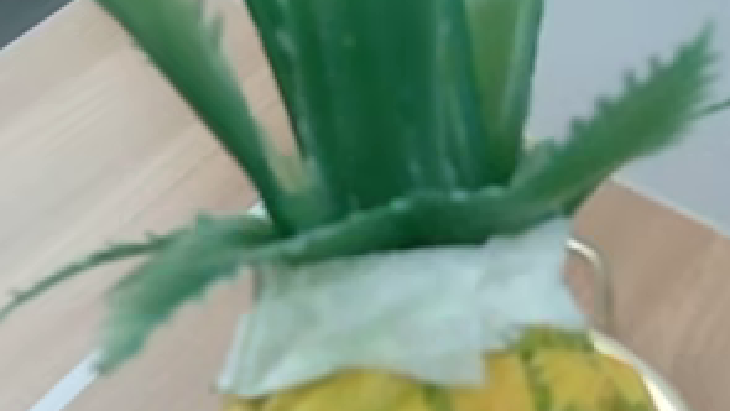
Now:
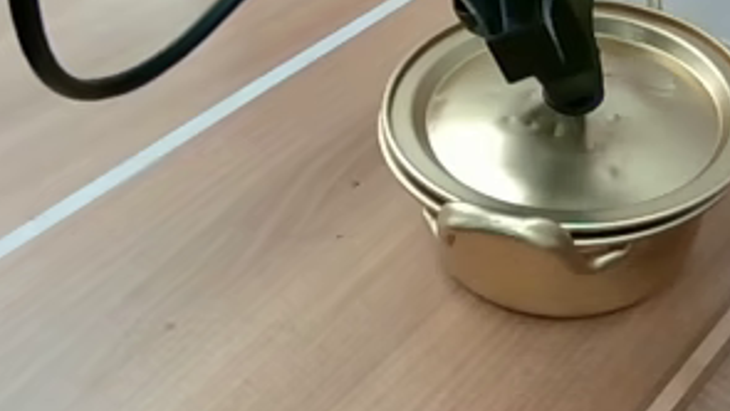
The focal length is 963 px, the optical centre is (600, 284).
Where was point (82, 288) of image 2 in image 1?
out of view
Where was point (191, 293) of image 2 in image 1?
out of view
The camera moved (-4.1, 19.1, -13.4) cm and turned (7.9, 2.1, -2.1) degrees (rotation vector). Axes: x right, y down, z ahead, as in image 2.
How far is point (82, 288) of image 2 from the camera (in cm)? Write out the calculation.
Same point in image 1: out of view, so can't triangulate
Depth ~ 44.2 cm
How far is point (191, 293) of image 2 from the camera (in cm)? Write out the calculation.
Same point in image 1: out of view, so can't triangulate
Depth ~ 44.3 cm
